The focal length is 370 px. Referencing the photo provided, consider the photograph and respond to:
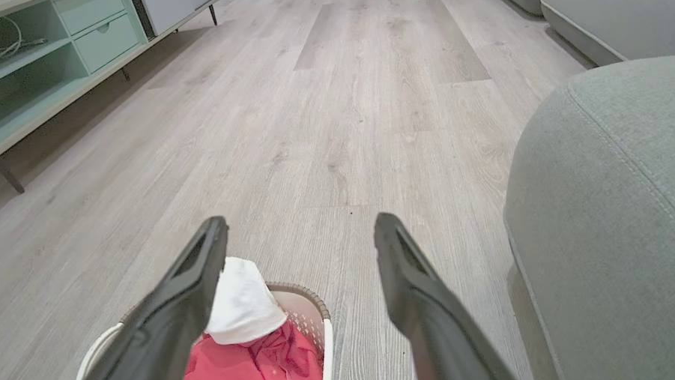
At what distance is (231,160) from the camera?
111.1 cm

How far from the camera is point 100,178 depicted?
1.144m

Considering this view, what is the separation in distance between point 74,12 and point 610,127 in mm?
1701

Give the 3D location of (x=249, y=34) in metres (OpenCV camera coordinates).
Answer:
(-0.564, -0.991, 2.313)

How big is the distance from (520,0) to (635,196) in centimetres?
172.5

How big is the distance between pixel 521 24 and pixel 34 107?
1.994m

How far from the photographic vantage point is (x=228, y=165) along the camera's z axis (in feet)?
3.580

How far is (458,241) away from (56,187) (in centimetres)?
122.3

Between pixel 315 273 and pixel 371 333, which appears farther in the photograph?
pixel 315 273

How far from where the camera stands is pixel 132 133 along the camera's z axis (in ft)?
4.558

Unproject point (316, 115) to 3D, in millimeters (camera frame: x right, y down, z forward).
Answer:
(-72, -254, 1276)

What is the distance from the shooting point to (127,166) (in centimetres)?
117.5

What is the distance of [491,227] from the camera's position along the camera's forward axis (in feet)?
2.540

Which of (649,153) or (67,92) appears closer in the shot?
(649,153)

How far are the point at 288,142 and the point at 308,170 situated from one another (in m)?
0.184

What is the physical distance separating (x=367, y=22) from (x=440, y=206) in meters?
1.604

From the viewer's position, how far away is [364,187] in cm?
92.7

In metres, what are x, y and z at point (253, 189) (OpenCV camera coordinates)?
(-0.221, 0.000, 0.978)

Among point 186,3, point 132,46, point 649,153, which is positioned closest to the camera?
point 649,153

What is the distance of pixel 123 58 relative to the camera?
5.245 feet

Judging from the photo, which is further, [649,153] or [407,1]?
[407,1]

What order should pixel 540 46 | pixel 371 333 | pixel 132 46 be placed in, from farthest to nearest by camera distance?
pixel 132 46 > pixel 540 46 > pixel 371 333

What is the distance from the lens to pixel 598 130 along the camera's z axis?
392mm
